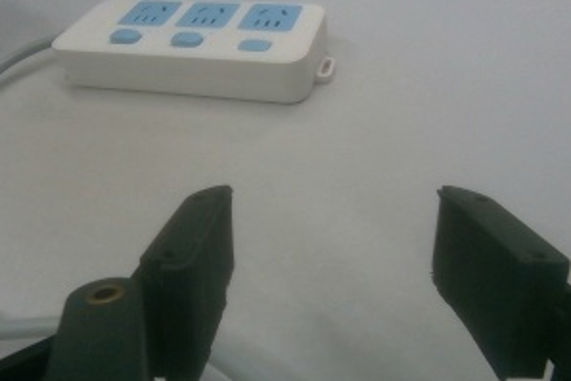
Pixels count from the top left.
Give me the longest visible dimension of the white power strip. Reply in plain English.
Tip to tip, the white power strip measures about 17.0 centimetres.
